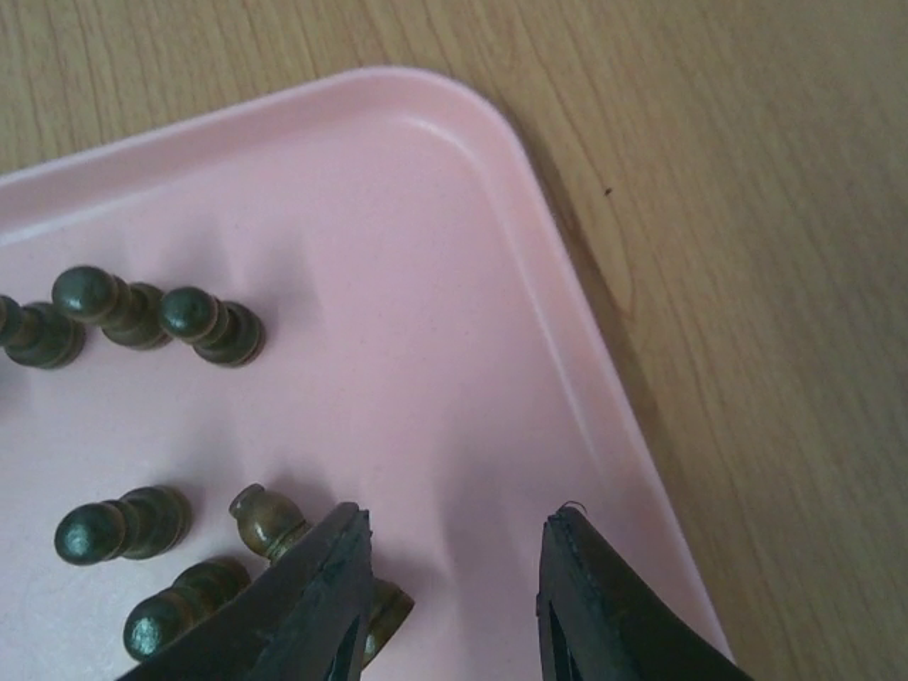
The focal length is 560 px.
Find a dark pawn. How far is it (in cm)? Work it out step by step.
Position in the image: (136, 525)
Edge pixels: (56, 549), (189, 509)
Size in pixels = sqrt((189 - 56)^2 + (549 - 509)^2) = 139 px
Physical size ≈ 2.7 cm
Depth = focal length * physical size / size in pixels = 560 * 2.7 / 139 = 10.9 cm
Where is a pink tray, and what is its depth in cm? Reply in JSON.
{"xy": [433, 383], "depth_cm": 13.0}
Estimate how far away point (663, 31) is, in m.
0.152
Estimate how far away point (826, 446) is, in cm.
12.9
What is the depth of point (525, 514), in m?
0.124
